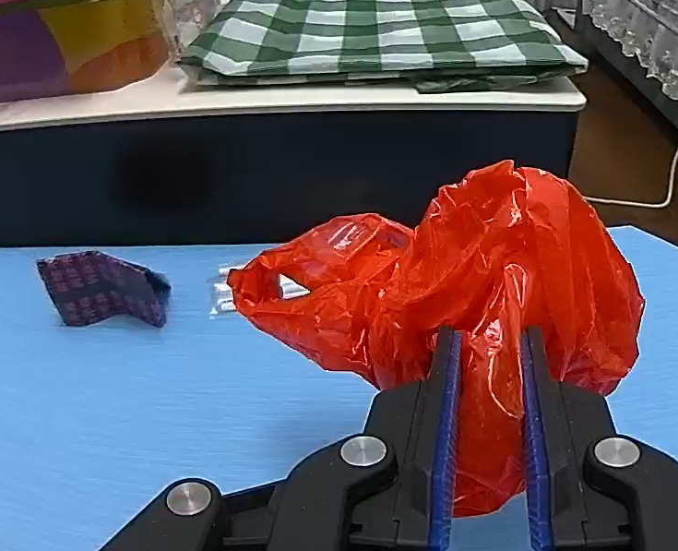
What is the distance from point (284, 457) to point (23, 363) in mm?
180

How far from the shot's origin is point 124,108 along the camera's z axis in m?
0.336

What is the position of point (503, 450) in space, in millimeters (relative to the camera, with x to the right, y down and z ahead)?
(33, 38, 115)

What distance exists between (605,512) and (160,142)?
333 millimetres

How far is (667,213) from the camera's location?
2.906ft

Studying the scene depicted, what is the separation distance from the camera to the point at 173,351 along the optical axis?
0.317 metres

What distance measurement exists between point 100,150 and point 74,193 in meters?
0.042

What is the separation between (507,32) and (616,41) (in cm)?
118.4

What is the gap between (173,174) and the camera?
1.169 feet

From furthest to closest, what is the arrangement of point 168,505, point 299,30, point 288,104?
1. point 299,30
2. point 288,104
3. point 168,505

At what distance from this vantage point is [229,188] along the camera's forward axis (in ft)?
1.183

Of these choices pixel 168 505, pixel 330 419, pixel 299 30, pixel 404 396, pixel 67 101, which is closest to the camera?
pixel 168 505

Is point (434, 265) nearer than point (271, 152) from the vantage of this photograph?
Yes

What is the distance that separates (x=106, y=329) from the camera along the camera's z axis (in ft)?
1.091

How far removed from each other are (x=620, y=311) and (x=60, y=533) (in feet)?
0.854

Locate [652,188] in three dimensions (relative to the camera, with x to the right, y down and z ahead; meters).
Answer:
(0.591, -0.158, 0.951)

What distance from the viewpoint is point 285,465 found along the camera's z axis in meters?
0.260

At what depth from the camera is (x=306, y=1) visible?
1.489 feet

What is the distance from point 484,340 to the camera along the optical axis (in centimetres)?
11.7

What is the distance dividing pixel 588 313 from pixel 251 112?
0.837ft

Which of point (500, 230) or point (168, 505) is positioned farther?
point (500, 230)

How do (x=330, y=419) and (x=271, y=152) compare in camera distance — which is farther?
(x=271, y=152)

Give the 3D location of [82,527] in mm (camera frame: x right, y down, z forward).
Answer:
(-129, 120, 234)
